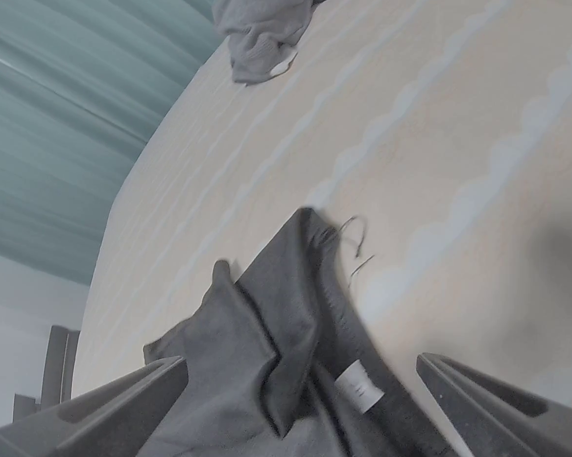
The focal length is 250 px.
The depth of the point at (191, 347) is 0.18 meters.
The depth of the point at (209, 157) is 0.34 meters.
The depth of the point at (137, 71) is 1.16 meters.
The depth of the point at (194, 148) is 0.42 meters.
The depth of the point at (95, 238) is 1.79 meters.
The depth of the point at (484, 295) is 0.08 meters.
